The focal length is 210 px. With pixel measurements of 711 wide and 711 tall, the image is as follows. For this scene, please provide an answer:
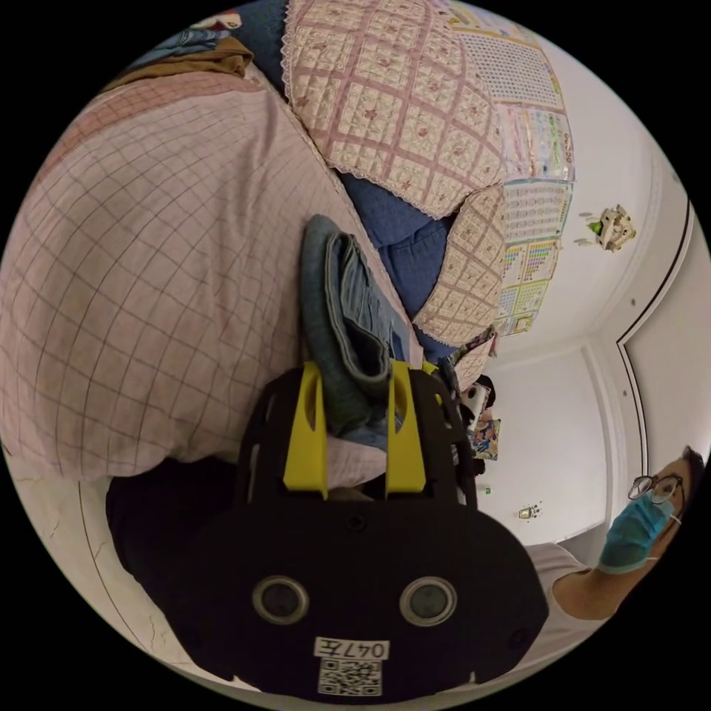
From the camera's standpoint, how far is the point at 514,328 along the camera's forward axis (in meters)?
2.383

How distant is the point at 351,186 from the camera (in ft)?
1.884

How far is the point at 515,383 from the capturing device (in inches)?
113.33

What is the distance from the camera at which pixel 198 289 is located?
0.132 m

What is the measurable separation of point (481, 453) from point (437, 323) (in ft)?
8.406

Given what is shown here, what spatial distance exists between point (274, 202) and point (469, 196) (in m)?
0.950

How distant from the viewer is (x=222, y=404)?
14.5 cm

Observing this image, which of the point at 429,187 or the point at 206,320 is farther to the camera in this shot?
the point at 429,187

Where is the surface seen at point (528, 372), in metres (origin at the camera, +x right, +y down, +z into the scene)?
(2.853, 0.189, 2.792)

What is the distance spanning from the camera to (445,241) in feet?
2.868

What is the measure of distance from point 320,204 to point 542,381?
3.906 m

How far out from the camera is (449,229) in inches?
33.17

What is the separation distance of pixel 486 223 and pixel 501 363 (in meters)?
2.910

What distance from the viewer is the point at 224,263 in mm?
154

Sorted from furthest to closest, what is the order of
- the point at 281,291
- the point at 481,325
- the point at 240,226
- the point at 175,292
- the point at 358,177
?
the point at 481,325
the point at 358,177
the point at 281,291
the point at 240,226
the point at 175,292

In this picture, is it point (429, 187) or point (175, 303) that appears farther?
point (429, 187)

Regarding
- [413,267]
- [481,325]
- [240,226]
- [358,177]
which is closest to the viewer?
[240,226]

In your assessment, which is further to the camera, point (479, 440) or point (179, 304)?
point (479, 440)

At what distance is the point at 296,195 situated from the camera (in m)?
0.288

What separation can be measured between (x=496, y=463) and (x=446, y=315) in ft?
9.582

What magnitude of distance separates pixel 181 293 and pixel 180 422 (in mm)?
94

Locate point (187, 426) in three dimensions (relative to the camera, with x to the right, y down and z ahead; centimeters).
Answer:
(-12.2, 4.6, 11.6)

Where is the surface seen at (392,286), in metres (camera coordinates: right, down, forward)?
(0.176, -0.383, 1.014)
